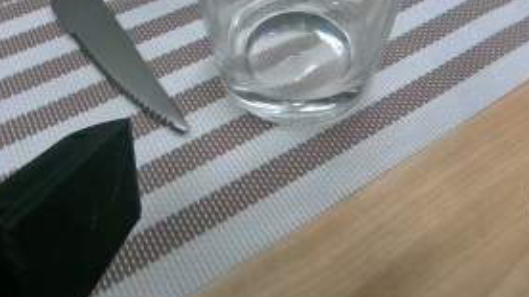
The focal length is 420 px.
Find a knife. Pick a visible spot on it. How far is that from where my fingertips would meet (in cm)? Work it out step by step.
Where the fingertips would meet: pixel (332, 152), depth ≈ 11.4 cm
Knife: pixel (87, 18), depth ≈ 18.3 cm
Forward = object depth − fingertip depth = 18.3 − 11.4 = 6.9 cm
Right of the fingertips ≈ -10.3 cm
Down from the fingertips ≈ -5.5 cm
Straight-line distance = √(forward² + right² + down²) = √(6.9² + (-10.3)² + (-5.5)²) = 13.6 cm
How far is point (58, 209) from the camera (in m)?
0.07
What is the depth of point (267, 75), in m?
0.14
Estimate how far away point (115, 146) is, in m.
0.08
